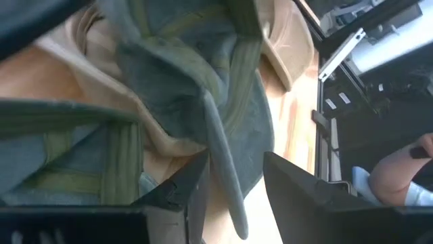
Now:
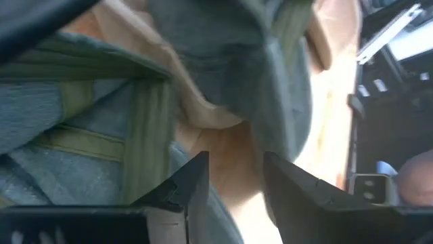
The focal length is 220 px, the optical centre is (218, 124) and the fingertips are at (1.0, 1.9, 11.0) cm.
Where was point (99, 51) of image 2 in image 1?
[75, 109]
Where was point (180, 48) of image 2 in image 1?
[143, 97]
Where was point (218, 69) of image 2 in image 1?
[173, 112]
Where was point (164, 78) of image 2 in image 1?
[131, 121]
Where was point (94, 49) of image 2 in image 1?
[70, 109]
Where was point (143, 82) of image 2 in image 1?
[115, 125]
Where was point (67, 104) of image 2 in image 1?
[51, 149]
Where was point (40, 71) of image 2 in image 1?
[29, 127]
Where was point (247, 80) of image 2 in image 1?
[197, 120]
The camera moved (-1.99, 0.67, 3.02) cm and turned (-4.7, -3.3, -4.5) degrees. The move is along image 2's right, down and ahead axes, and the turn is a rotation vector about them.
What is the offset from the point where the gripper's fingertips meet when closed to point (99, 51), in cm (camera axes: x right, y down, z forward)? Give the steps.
Same point in image 1: (75, 109)
Lens distortion: small
Corrected for the turn = (75, 109) rotated by (4.7, 3.3, 4.5) degrees = (93, 81)
Parallax in y = 81 - 51 = 30 px
Pixels from centre = 81 - 124 = -43 px
Depth = (focal length * move down - pixels from centre * move ahead) / parallax = (220 * 0.67 - (-43) * 3.02) / 30 = (147.4 - (-129.86)) / 30 = 277.26 / 30 = 9.2 cm
Right of the camera = (x - centre x) * depth / focal length = (99 - 218) * 9.2 / 220 = -5.0 cm
Down from the camera = (y - centre y) * depth / focal length = (51 - 124) * 9.2 / 220 = -3.1 cm
Offset = (right, down, depth) - fingertips = (-5.0, -3.1, 9.2) - (1.0, 1.9, 11.0) = (-6.0, -5.0, -1.8) cm
Would closing now pinch that exact spot? no
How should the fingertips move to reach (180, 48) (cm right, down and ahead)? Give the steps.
Same point in image 1: (143, 97)
Lens distortion: small
Corrected for the turn = (143, 97) rotated by (4.7, 3.3, 4.5) degrees = (159, 74)
Parallax in y = 74 - 48 = 26 px
Pixels from centre = 74 - 124 = -50 px
Depth = (focal length * move down - pixels from centre * move ahead) / parallax = (220 * 0.67 - (-50) * 3.02) / 26 = (147.4 - (-151)) / 26 = 298.4 / 26 = 11.5 cm
Right of the camera = (x - centre x) * depth / focal length = (180 - 218) * 11.5 / 220 = -2.0 cm
Down from the camera = (y - centre y) * depth / focal length = (48 - 124) * 11.5 / 220 = -4.0 cm
Offset = (right, down, depth) - fingertips = (-2.0, -4.0, 11.5) - (1.0, 1.9, 11.0) = (-3.0, -5.9, 0.5) cm
Would closing now pinch that exact spot? no
